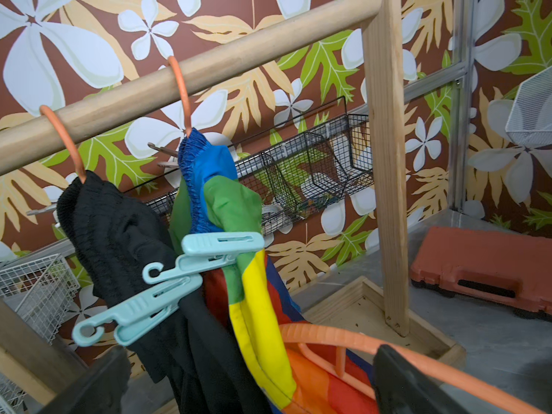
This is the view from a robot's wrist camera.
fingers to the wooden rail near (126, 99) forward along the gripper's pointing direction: 18.3 centimetres.
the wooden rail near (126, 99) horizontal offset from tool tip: Left 11.0 centimetres.
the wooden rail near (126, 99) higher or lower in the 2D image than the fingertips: Higher.
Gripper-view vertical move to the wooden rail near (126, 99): Up.
